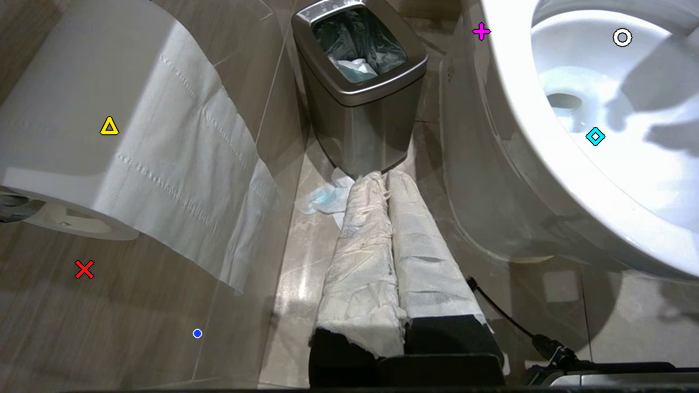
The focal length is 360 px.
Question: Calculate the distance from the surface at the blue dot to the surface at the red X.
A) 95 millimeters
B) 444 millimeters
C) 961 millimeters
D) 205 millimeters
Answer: D

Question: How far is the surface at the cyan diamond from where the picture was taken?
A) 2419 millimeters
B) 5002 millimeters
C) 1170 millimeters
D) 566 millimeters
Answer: D

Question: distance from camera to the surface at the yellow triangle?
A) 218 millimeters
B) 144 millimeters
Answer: B

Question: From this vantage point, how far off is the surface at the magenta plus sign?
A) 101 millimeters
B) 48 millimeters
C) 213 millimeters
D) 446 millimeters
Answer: D

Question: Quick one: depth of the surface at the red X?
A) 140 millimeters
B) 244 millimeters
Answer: B

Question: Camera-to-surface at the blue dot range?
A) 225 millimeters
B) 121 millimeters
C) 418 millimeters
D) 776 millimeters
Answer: C

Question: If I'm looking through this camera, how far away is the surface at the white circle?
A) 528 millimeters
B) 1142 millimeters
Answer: A

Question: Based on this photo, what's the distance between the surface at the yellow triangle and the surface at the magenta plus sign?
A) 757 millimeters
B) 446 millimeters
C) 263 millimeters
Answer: B

